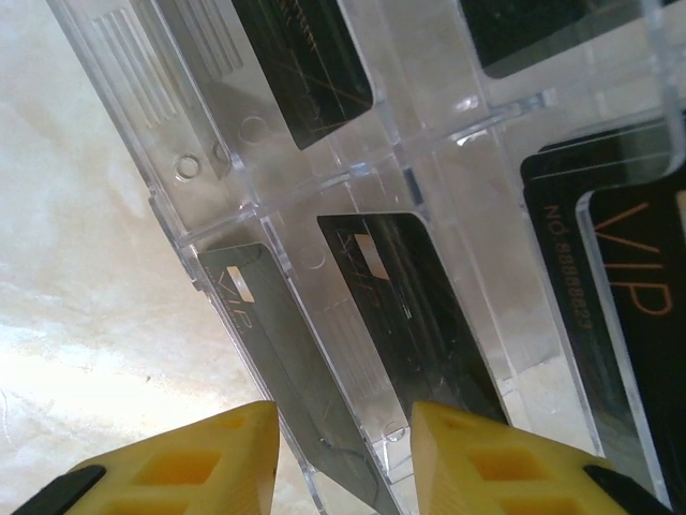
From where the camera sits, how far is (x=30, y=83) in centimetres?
12.0

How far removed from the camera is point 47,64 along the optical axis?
12.0cm

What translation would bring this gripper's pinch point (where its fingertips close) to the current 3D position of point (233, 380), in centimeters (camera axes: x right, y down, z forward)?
(-3.9, 0.6, 5.3)

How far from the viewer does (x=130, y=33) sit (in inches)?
4.75

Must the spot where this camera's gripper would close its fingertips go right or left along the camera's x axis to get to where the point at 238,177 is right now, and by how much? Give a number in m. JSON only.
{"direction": "left", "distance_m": 0.032}

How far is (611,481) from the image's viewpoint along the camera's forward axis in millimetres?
60

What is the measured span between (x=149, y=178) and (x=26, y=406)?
8.7 cm

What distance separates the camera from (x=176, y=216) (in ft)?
0.436

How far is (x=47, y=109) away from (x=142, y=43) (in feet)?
0.111

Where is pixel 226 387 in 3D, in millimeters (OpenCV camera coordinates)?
(-41, 44, 147)

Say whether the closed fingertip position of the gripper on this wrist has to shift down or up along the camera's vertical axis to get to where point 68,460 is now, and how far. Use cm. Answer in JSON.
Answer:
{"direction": "down", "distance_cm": 3.3}

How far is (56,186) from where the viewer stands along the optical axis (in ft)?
0.414

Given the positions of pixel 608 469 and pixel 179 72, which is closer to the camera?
pixel 608 469

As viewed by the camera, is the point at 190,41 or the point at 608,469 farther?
the point at 190,41

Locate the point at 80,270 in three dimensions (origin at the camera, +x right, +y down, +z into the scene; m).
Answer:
(-0.083, 0.003, 0.132)

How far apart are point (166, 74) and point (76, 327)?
0.278ft

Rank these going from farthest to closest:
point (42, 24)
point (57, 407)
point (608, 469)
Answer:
1. point (57, 407)
2. point (42, 24)
3. point (608, 469)

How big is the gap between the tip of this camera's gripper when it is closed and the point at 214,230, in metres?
0.071

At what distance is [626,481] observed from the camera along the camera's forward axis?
6.0cm

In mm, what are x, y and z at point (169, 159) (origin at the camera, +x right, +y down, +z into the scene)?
(-53, -32, 129)

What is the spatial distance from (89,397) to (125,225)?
0.060m

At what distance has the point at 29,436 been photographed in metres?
0.140

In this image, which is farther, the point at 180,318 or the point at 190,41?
the point at 180,318

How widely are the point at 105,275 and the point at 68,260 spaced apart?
0.012 m

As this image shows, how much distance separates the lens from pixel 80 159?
126 millimetres

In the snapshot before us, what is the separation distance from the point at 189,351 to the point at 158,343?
0.034 feet

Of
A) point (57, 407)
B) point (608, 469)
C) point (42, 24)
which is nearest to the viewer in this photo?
point (608, 469)
